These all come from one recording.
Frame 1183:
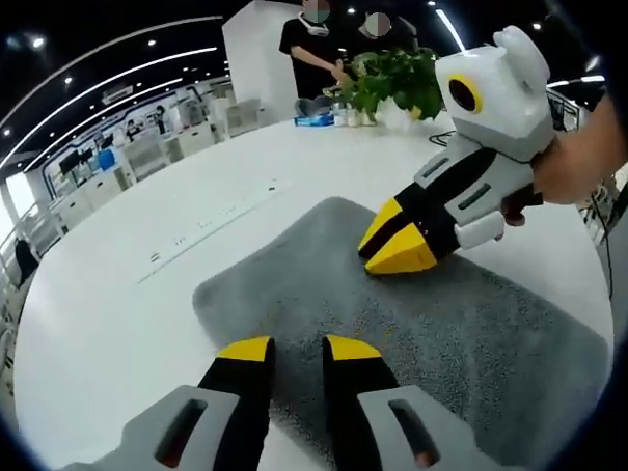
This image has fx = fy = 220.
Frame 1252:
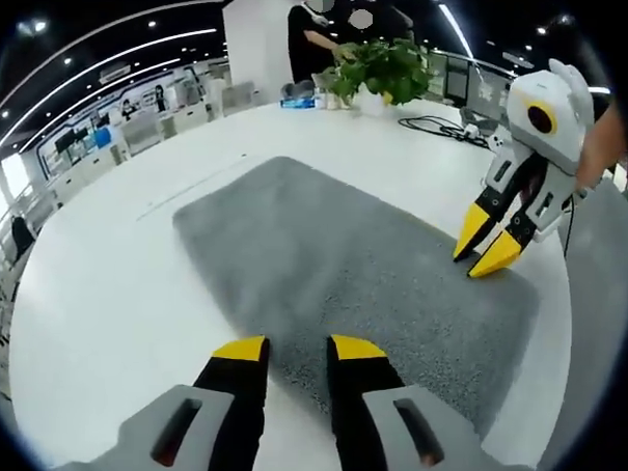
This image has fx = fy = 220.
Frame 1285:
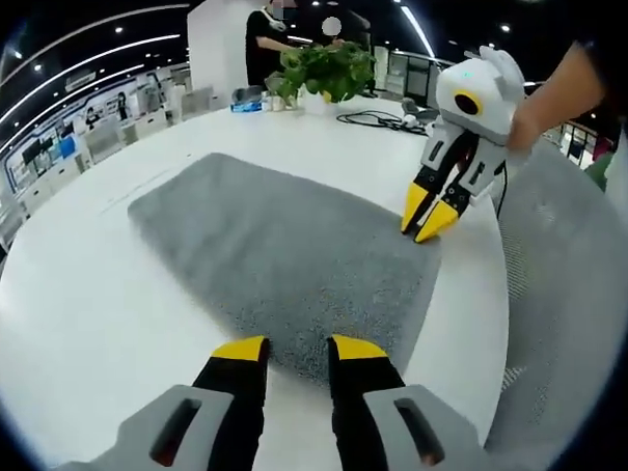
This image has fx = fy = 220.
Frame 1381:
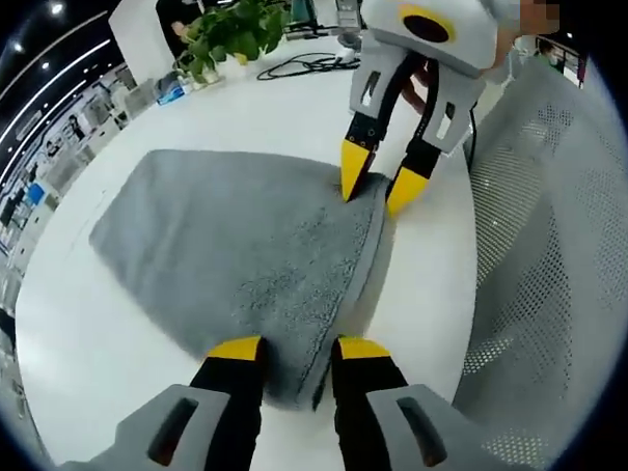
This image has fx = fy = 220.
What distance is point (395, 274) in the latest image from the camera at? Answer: Point (395, 274) in the latest image appears at a camera distance of 0.145 m.
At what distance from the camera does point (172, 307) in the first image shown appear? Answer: Relative to the camera, point (172, 307) in the first image shown sits at a depth of 0.173 m.
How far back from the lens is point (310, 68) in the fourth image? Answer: The range from the camera to point (310, 68) in the fourth image is 0.453 m.
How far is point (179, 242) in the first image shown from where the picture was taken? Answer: The depth of point (179, 242) in the first image shown is 0.259 m.
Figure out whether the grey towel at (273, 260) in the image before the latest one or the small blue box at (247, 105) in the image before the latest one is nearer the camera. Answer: Out of the small blue box at (247, 105) in the image before the latest one and the grey towel at (273, 260) in the image before the latest one, closest to the camera is the grey towel.
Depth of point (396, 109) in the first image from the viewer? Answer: By my estimate, point (396, 109) in the first image is 0.565 m from the camera.
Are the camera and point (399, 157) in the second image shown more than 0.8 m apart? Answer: no
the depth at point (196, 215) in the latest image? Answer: Point (196, 215) in the latest image lies at roughly 0.191 m from the camera.
